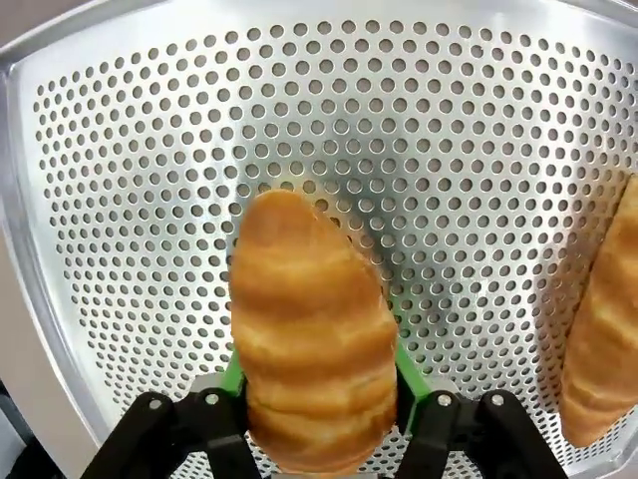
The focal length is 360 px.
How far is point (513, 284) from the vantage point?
13.6 cm

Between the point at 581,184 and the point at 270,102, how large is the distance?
12.5 cm

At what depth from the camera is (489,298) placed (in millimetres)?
138

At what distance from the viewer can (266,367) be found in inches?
3.91

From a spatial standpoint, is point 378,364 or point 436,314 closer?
point 378,364

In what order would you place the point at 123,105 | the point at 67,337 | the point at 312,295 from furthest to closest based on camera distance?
the point at 67,337 → the point at 123,105 → the point at 312,295

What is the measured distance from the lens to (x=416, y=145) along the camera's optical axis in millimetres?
120

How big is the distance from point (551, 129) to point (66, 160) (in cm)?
20.1

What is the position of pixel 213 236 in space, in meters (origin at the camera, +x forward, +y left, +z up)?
(0.136, 0.041, 0.004)

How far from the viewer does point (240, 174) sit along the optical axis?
0.415 feet

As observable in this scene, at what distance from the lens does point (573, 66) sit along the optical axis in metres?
0.101

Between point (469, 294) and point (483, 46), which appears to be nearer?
point (483, 46)

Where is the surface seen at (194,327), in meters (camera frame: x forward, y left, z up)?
(0.153, 0.056, -0.037)

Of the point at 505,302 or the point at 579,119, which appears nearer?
the point at 579,119

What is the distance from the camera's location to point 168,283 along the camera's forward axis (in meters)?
0.146

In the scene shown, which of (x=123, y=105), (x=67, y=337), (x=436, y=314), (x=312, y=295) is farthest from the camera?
(x=67, y=337)

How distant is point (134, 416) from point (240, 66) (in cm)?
11.6

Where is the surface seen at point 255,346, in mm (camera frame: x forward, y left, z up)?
(100, 18, -29)

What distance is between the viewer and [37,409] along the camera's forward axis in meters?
0.202

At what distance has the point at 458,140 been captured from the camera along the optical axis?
4.61 inches

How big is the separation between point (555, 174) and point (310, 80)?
99 millimetres

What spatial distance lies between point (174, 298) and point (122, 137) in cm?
7.2

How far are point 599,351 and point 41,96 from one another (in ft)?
0.864
